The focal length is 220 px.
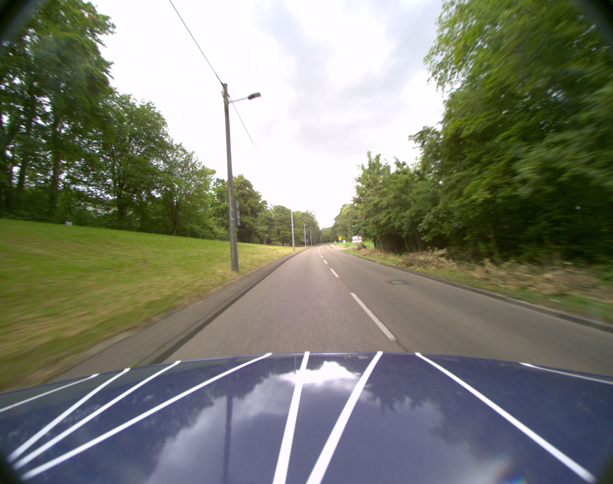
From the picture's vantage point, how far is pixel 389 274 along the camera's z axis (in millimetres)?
10436

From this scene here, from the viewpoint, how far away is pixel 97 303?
4.77 metres

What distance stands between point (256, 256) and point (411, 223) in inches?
521

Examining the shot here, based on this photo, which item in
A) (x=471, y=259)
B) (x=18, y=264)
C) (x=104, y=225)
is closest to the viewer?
(x=18, y=264)

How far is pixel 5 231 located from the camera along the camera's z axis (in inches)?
310

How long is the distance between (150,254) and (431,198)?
48.3 ft

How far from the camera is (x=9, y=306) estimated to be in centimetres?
400

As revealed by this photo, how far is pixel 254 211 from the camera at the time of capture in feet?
200

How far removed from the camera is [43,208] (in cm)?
1653

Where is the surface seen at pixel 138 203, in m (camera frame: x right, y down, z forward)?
(-20.39, -4.93, 25.93)

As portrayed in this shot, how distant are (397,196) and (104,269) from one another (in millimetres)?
15286

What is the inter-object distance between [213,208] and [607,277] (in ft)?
171

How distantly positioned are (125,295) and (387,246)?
76.4ft

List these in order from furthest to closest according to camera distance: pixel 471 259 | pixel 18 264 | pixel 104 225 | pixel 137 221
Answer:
pixel 137 221 > pixel 104 225 > pixel 471 259 > pixel 18 264

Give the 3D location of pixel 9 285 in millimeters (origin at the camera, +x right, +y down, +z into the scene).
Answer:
(-6520, 896, 4699)

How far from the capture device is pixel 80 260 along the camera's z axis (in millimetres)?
7298

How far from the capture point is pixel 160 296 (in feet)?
19.4

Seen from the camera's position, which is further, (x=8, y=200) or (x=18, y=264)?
(x=8, y=200)

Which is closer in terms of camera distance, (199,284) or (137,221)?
(199,284)

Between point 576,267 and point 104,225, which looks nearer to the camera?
point 576,267

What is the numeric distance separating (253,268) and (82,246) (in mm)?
7509

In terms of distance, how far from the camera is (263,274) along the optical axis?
11.1 meters

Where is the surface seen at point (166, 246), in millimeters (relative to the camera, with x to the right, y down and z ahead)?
(-8896, 125, 13525)
